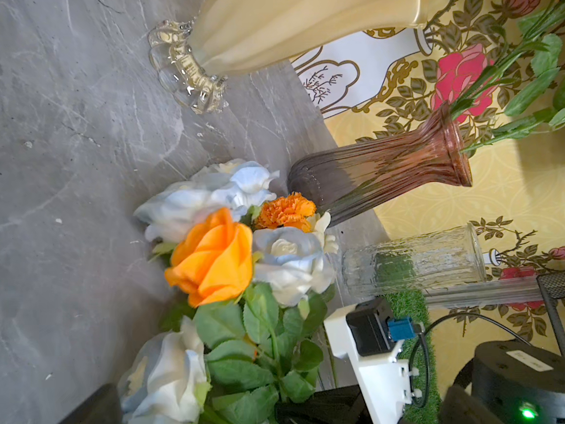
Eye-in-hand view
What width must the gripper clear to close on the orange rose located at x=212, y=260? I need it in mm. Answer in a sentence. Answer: The orange rose located at x=212, y=260 is roughly 60 mm across.
